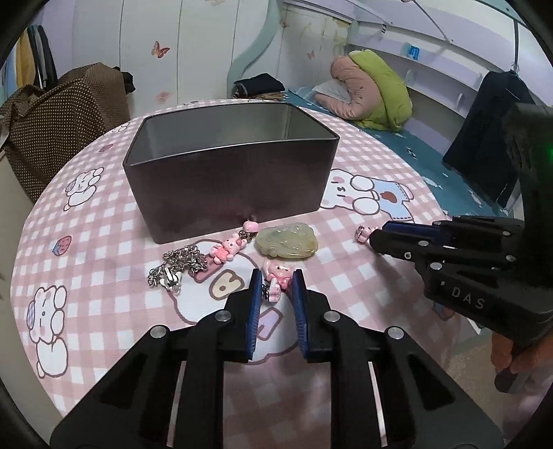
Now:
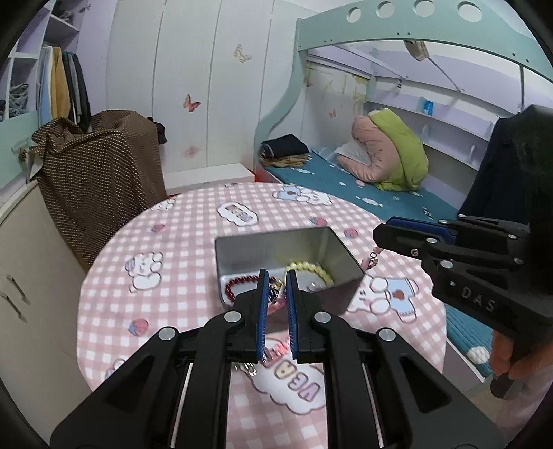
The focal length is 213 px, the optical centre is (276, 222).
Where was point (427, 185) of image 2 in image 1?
[411, 128]
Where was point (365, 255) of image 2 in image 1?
[342, 154]
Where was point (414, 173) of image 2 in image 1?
[397, 114]
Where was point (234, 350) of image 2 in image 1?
on the gripper
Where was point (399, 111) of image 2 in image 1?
[383, 54]
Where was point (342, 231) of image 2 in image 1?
hidden
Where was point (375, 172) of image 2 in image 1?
[355, 109]
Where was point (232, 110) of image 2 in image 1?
[203, 52]
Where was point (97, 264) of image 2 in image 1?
[43, 195]
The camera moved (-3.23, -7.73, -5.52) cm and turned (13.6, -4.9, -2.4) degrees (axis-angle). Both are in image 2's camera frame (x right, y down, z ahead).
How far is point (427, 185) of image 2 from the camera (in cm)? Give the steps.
Same point in image 1: (411, 128)
Lens distortion: too large to triangulate
Estimated depth ≈ 145.0 cm
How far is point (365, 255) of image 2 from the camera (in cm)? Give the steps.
Same point in image 1: (342, 154)
Lens distortion: too large to triangulate
Estimated depth ≈ 32.6 cm
